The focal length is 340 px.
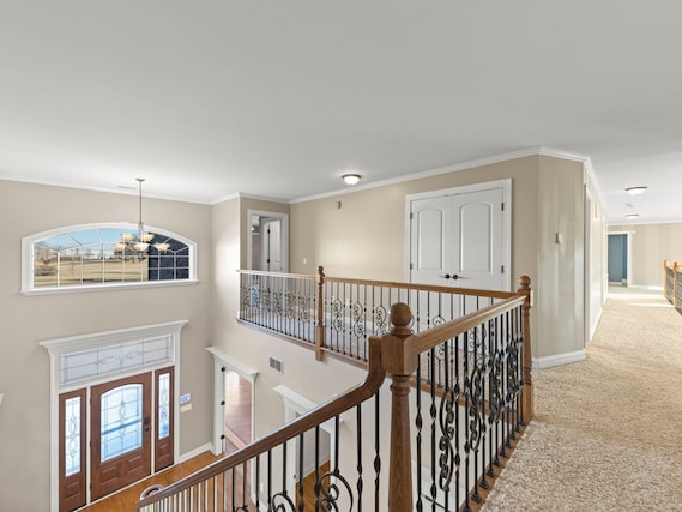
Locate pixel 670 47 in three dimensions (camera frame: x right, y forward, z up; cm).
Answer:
(177, 181, 112)

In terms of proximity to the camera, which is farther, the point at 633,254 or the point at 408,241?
the point at 633,254

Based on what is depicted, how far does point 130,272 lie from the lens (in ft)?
20.2

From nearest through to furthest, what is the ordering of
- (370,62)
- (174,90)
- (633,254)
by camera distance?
1. (370,62)
2. (174,90)
3. (633,254)

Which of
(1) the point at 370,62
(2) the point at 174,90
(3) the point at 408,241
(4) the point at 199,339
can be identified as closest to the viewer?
(1) the point at 370,62

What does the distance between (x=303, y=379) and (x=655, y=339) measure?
5.09 metres

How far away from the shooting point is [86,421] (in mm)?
5686

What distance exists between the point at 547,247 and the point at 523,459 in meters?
2.39

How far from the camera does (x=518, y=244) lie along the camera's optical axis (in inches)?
149

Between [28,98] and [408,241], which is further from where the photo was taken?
[408,241]

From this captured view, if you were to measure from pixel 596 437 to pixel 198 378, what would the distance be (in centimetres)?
656

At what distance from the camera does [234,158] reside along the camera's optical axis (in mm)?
4066

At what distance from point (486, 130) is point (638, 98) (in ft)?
3.42

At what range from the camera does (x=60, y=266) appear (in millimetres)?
5456

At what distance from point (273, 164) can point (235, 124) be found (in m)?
1.36

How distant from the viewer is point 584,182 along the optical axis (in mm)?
3973

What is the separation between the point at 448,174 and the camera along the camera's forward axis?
14.5 ft

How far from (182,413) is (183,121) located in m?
5.86

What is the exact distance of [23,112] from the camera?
2.71m

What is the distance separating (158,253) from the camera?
21.2 feet

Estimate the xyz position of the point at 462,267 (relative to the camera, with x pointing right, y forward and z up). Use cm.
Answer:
(152, 426, -15)

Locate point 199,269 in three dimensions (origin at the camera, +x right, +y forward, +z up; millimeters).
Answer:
(-2857, 6900, -266)

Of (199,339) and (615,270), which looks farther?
(615,270)
